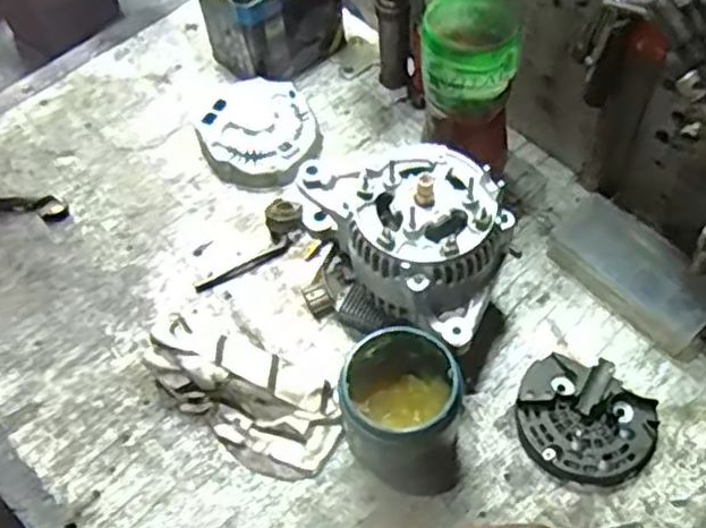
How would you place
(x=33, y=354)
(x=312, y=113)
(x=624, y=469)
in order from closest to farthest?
1. (x=624, y=469)
2. (x=33, y=354)
3. (x=312, y=113)

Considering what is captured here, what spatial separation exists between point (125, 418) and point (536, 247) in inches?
15.86

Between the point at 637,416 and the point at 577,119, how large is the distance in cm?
29.3

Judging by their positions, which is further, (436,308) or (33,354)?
(33,354)

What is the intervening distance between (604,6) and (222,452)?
0.46m

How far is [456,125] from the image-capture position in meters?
0.66

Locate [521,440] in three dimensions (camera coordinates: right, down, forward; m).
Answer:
(0.142, 0.147, 0.606)

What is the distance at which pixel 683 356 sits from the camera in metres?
0.64

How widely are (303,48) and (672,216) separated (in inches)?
16.60

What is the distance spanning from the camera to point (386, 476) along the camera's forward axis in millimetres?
606

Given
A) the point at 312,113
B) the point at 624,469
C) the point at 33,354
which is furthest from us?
the point at 312,113

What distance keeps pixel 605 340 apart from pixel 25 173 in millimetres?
582

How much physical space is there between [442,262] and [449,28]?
0.20m

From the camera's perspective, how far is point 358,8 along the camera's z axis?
0.90m

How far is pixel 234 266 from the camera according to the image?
727 mm

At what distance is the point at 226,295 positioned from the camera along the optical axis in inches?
28.15

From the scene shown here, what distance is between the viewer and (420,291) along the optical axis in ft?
1.89

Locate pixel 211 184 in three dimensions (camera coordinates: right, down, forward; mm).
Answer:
(-136, -76, 780)

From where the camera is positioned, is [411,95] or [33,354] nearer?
[33,354]

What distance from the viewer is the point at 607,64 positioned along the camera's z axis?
611 mm

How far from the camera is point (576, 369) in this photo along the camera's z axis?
2.049ft

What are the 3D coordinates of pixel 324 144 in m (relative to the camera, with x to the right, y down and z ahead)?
(-0.025, -0.120, 0.802)
